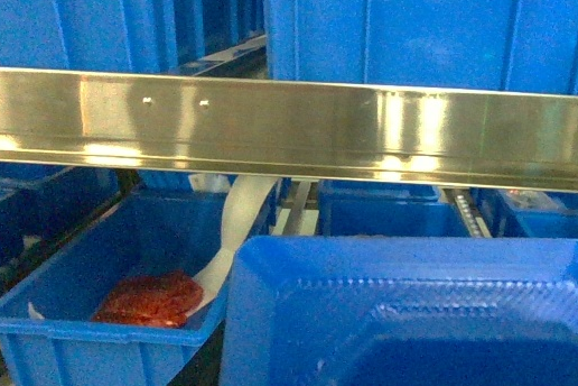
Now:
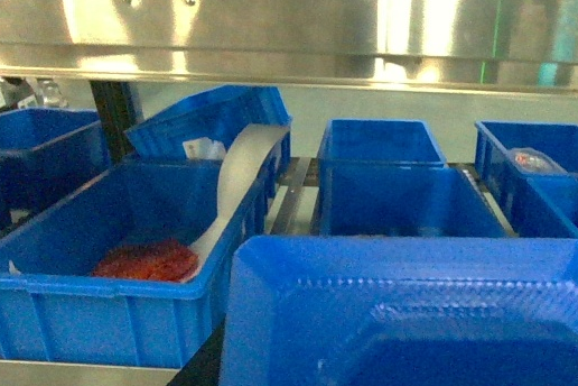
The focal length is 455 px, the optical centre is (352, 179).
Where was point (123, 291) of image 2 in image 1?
[135, 337]
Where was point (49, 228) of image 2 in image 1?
[63, 266]
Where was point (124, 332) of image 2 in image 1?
[135, 372]
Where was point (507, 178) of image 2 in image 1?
[499, 215]
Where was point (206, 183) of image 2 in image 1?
[211, 215]
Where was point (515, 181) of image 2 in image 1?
[506, 217]
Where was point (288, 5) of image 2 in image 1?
[290, 111]
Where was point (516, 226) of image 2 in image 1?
hidden
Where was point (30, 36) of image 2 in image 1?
[60, 131]
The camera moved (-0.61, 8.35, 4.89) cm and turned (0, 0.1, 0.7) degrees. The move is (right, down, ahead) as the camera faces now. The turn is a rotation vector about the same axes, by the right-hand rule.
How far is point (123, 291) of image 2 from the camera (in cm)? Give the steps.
Same point in image 1: (135, 337)
Lens distortion: small
With the camera's turn undone = (135, 337) rotated by (0, -0.1, -0.7) degrees = (136, 340)
Disparity in y = 340 - 291 = 49 px
Pixels from centre = 340 - 179 = 161 px
Depth = (focal length · move down - pixels from centre · move ahead) / disparity = (455 · 8.35 - 161 · 4.89) / 49 = (3799.25 - 787.29) / 49 = 3011.96 / 49 = 61.5 cm
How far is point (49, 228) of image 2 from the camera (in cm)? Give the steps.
Same point in image 1: (63, 266)
Lens distortion: small
With the camera's turn undone = (63, 266) rotated by (0, -0.1, -0.7) degrees = (63, 270)
Disparity in y = 270 - 228 = 42 px
Pixels from centre = 270 - 179 = 91 px
Depth = (focal length · move down - pixels from centre · move ahead) / disparity = (455 · 8.35 - 91 · 4.89) / 42 = (3799.25 - 444.99) / 42 = 3354.26 / 42 = 79.9 cm
